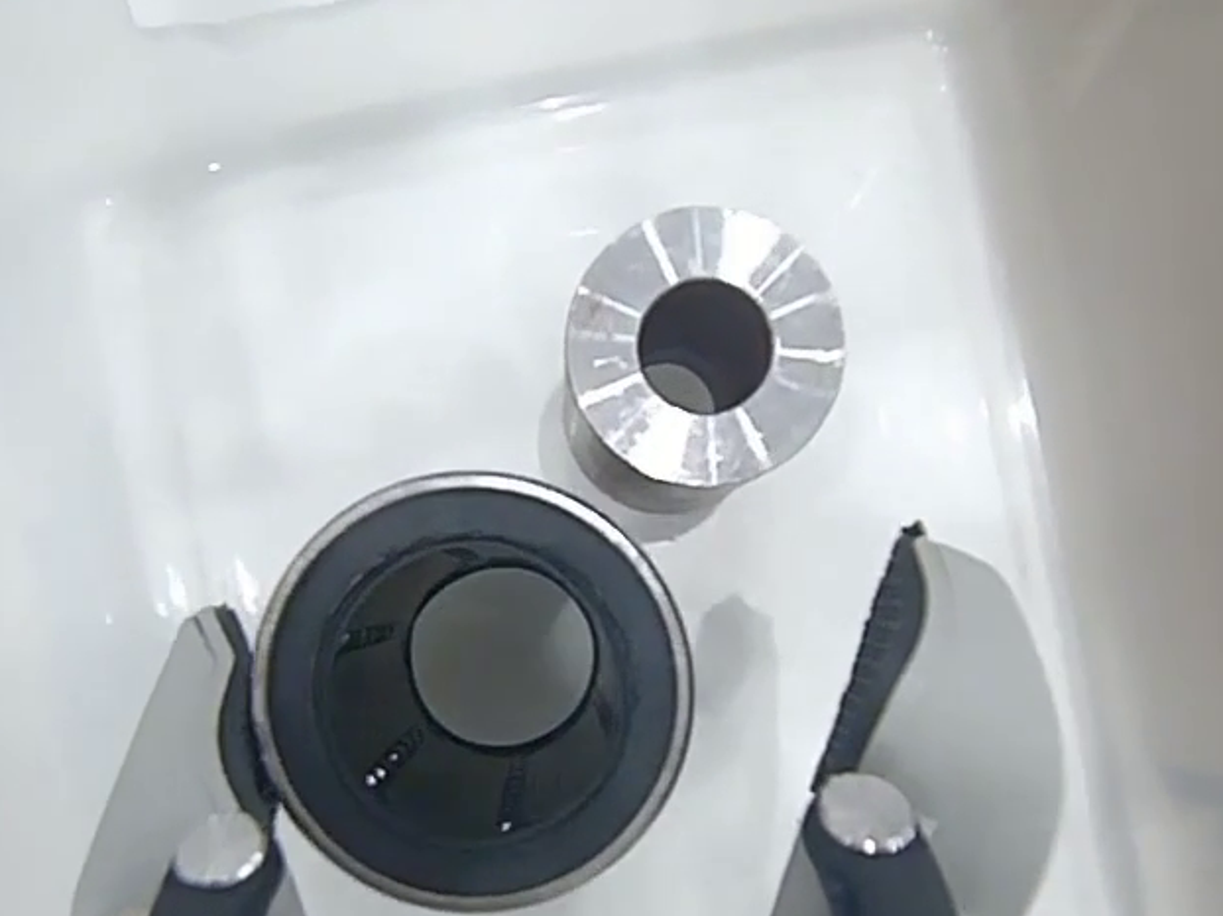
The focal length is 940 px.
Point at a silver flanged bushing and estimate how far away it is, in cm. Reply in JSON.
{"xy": [704, 368], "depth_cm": 13.2}
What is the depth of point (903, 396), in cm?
17.6
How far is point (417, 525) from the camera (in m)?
0.109
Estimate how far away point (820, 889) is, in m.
0.082
